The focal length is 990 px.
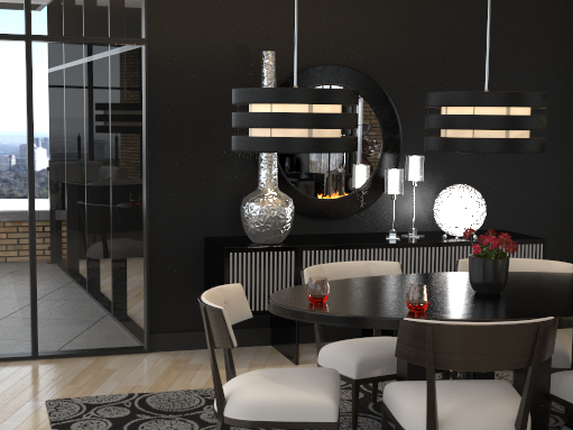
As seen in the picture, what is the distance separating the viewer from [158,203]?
6.52 m

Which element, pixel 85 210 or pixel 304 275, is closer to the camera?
pixel 304 275

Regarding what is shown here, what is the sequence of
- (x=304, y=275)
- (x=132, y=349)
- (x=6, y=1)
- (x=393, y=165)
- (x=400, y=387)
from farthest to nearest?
(x=393, y=165), (x=132, y=349), (x=6, y=1), (x=304, y=275), (x=400, y=387)

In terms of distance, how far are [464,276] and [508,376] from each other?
4.14ft

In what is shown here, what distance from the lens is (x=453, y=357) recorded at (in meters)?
3.74

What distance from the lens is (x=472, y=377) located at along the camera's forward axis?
15.8 feet

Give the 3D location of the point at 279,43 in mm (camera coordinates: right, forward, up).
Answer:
(-46, 6660, 1146)

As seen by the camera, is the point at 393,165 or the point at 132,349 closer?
the point at 132,349

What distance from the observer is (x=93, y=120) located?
6333mm

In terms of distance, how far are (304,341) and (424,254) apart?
3.56 ft

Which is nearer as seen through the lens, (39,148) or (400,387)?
(400,387)

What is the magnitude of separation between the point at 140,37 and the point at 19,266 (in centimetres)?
166

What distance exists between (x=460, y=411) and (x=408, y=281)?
1075mm

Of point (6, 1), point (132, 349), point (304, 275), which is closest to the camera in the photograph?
point (304, 275)

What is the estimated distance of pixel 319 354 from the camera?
5.01m

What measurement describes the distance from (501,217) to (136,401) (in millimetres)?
3225

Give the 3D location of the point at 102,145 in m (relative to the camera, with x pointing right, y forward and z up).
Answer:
(-1.18, 6.37, 0.45)

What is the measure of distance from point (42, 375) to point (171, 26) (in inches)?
92.9

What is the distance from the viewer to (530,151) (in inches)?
169

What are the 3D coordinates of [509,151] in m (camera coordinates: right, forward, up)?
(0.95, 4.24, 0.27)

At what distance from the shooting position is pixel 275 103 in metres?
3.97

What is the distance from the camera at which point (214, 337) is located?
4.03 metres

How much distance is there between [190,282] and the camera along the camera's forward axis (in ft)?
21.8
